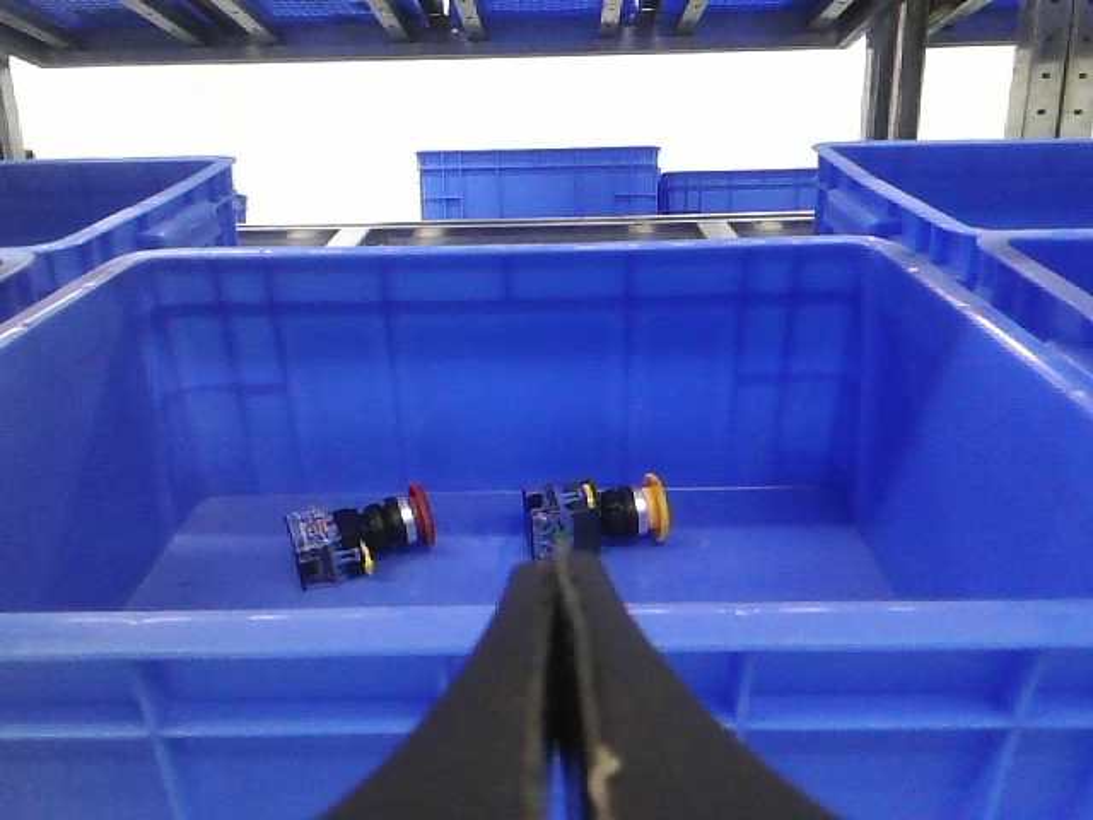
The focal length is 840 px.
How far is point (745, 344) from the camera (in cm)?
49.1
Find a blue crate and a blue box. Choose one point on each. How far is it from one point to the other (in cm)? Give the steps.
Blue crate: at (543, 180), depth ~ 151.0 cm
Blue box: at (866, 588), depth ~ 44.4 cm
Gap across the image ~ 50.8 cm
Depth gap = 151.0 - 44.4 = 106.6 cm
Total distance = sqrt(gap across the image**2 + depth gap**2) = sqrt(50.8**2 + 106.6**2) = 118.1 cm
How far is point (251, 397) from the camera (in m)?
0.505
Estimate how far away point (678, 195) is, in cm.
184.6
